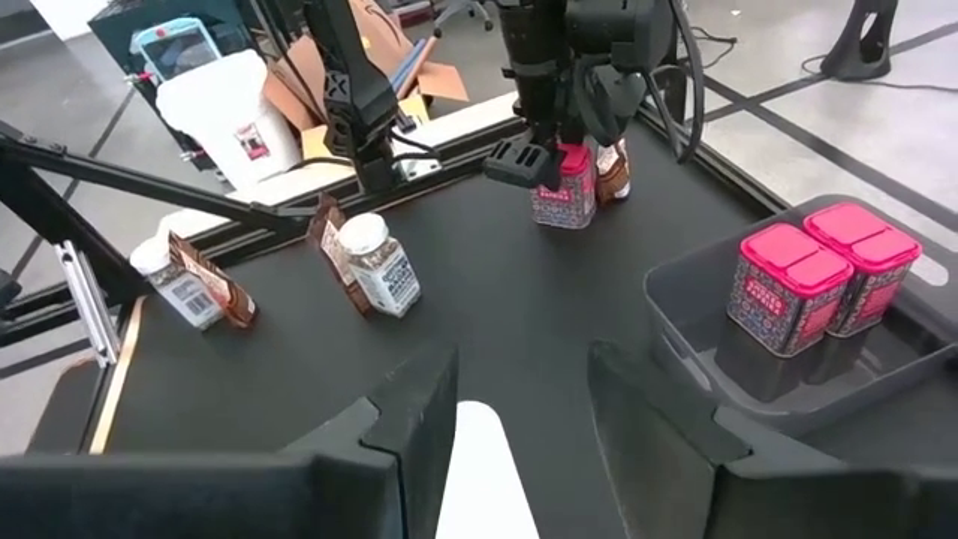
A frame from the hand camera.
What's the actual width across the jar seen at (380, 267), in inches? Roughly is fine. 2 in
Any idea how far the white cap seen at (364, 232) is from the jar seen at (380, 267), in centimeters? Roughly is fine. 4 cm
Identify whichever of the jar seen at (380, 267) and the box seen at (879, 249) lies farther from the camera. The jar
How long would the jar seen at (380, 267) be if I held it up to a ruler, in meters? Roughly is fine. 0.11 m
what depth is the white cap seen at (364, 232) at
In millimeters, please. 450 mm
